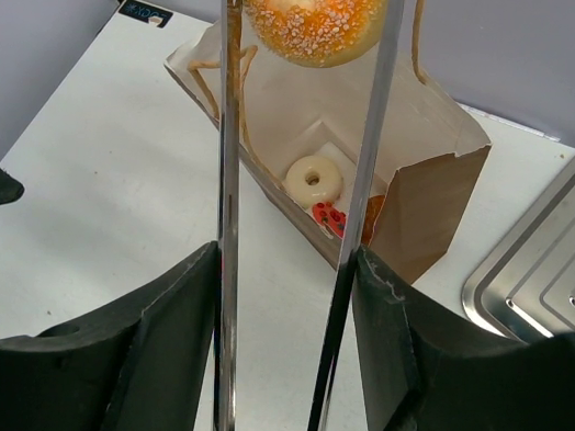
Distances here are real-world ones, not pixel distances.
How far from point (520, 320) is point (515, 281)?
0.042 meters

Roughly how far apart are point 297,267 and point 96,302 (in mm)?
276

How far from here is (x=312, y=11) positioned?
0.488 ft

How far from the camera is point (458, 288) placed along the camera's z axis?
0.471m

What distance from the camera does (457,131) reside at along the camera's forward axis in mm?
253

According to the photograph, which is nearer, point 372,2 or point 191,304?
point 191,304

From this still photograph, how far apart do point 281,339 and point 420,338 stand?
45.1 centimetres

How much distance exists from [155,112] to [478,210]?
0.484 m

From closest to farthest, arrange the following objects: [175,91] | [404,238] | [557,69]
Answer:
1. [404,238]
2. [557,69]
3. [175,91]

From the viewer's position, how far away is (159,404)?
0.287 ft

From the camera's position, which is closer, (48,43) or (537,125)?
(537,125)

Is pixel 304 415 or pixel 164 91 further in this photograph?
pixel 164 91

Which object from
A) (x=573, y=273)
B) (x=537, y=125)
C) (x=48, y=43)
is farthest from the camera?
(x=48, y=43)

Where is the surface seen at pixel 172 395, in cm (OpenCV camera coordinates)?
(-2.5, 4.0, 9.6)

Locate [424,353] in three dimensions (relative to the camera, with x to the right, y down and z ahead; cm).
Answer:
(2.0, 2.0, 6.2)

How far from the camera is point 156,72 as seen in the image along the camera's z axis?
690mm

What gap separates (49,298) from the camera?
59.9 cm

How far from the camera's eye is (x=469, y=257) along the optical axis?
0.479 metres

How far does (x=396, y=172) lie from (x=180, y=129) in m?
0.462

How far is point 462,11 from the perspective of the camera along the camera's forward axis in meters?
0.421

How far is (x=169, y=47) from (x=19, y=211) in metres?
0.346

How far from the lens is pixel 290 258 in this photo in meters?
0.533

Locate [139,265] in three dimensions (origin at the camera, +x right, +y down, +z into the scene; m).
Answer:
(-0.196, 0.067, 0.581)
